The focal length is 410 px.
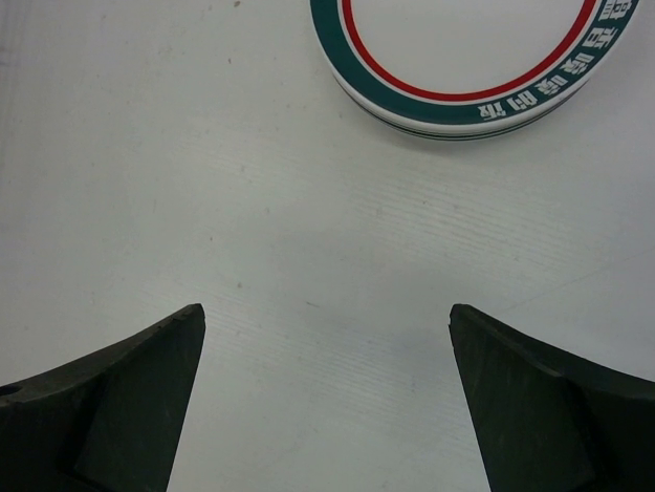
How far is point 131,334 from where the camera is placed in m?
0.36

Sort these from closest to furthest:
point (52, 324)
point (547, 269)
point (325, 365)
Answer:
point (547, 269), point (325, 365), point (52, 324)

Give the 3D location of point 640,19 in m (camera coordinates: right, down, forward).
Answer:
(0.208, -0.151, 0.273)

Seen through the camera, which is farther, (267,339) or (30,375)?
(30,375)

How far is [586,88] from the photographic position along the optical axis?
27.9 centimetres

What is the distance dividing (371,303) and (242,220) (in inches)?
4.82

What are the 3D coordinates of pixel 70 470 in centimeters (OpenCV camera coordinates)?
(-4.6, 4.0, 7.3)

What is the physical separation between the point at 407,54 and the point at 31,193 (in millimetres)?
356

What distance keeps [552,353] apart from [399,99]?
203 mm

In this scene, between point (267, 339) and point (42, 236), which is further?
point (42, 236)

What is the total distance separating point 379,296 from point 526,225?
115 mm

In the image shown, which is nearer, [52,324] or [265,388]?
[265,388]

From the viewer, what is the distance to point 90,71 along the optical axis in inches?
14.63

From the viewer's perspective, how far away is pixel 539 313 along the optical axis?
0.927 ft

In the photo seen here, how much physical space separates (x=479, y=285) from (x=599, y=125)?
0.443ft

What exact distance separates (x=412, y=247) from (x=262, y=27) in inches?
8.43

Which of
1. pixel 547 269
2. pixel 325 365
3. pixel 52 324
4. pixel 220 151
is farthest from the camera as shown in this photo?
pixel 52 324

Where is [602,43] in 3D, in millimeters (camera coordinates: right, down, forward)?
(156, -115, 232)

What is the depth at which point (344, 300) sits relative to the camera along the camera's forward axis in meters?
0.31

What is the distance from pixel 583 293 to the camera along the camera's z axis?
276mm

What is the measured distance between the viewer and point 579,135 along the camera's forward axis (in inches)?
11.00

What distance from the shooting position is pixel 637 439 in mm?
58

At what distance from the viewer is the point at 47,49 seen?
383 millimetres
